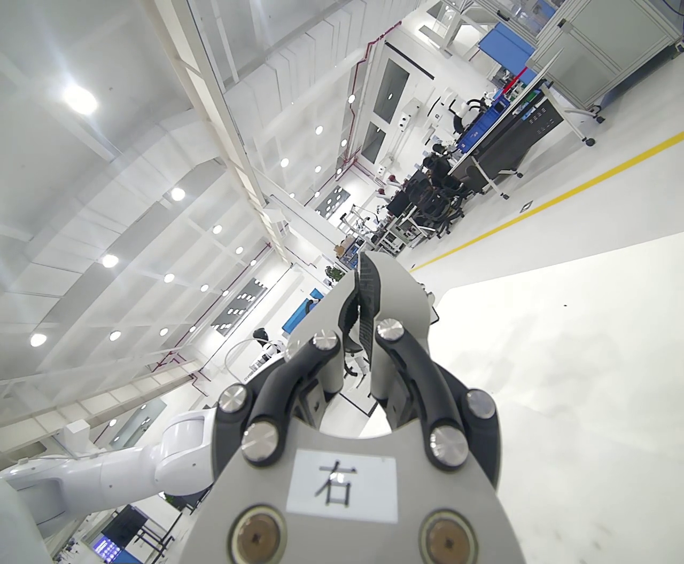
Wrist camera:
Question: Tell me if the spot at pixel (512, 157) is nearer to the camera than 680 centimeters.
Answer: yes

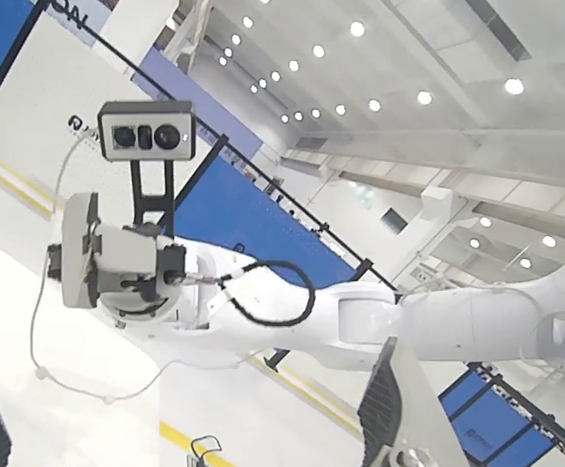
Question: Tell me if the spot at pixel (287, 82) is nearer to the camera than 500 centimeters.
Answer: no

